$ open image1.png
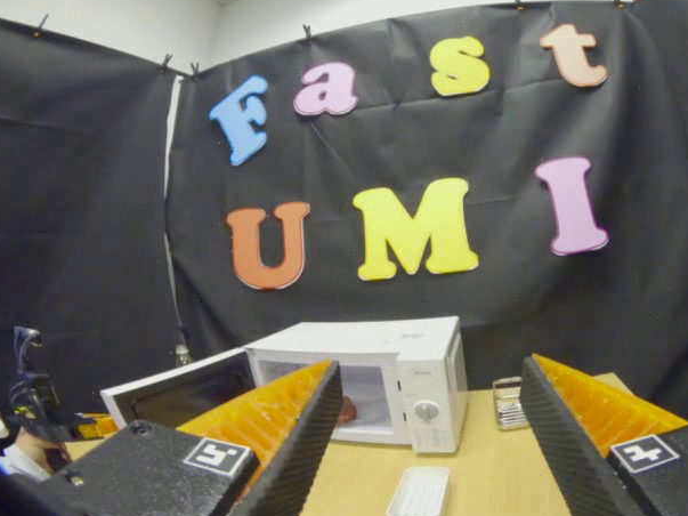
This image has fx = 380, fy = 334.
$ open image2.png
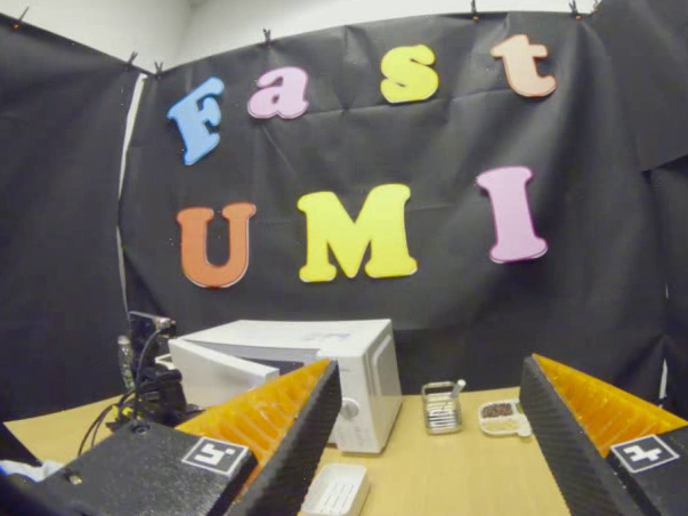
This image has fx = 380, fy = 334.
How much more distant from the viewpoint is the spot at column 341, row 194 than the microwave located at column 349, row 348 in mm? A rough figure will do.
472 millimeters behind.
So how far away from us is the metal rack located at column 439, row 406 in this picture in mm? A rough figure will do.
About 702 millimeters.
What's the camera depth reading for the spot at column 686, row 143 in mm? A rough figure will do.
I'd estimate 542 millimeters.
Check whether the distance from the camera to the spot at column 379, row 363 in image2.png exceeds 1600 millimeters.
no
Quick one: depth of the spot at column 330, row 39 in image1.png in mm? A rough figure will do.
Depth: 1146 millimeters.
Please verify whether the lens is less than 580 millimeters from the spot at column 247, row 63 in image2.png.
no
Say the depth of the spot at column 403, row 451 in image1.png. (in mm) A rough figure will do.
Approximately 636 millimeters.
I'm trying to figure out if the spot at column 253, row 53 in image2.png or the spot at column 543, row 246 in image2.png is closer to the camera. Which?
The spot at column 543, row 246 in image2.png is the nearer one.
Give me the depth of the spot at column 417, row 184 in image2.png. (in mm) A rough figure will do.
I'd estimate 1025 millimeters.
